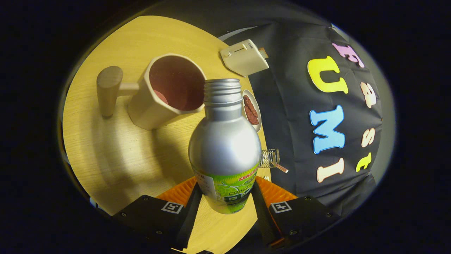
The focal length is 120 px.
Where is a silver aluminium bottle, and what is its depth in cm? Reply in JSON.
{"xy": [223, 144], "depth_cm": 7.6}
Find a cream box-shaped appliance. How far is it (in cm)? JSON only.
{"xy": [244, 56], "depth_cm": 36.6}
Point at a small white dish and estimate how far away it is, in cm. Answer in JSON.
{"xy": [256, 122], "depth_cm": 50.4}
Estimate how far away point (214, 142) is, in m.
0.076
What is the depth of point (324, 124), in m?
0.541
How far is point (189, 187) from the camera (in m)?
0.110
